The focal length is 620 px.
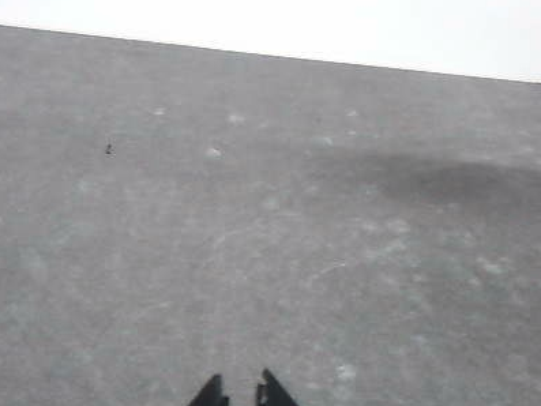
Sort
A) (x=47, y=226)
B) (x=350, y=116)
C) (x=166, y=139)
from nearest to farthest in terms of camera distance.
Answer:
1. (x=47, y=226)
2. (x=166, y=139)
3. (x=350, y=116)

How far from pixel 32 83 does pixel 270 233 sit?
29.1 cm

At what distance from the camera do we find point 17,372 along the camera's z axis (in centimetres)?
25.7

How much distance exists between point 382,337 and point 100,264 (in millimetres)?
155

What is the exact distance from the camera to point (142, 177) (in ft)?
1.39

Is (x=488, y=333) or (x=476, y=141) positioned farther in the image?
(x=476, y=141)

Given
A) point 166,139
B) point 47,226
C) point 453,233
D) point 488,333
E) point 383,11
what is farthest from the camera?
point 383,11

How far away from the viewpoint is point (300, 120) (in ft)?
1.82

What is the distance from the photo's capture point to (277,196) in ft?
1.40

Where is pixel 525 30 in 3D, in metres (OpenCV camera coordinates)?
(0.282, -0.190, 0.720)

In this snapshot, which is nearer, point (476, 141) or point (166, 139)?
point (166, 139)

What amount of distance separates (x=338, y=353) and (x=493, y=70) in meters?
0.54

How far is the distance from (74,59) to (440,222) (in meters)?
0.39

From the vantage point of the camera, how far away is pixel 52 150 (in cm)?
43.9

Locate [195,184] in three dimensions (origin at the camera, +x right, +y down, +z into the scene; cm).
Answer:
(-5.2, -1.3, 42.5)

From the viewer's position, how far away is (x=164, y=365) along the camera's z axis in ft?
0.90

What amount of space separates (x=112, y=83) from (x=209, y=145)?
0.476ft

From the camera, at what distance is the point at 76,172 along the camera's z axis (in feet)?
1.37

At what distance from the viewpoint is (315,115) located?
0.57m

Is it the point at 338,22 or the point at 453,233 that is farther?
the point at 338,22

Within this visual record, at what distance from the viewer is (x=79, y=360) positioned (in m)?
0.27

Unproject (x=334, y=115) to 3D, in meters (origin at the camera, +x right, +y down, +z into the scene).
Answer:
(0.059, -0.080, 0.580)

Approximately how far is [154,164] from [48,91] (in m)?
0.16
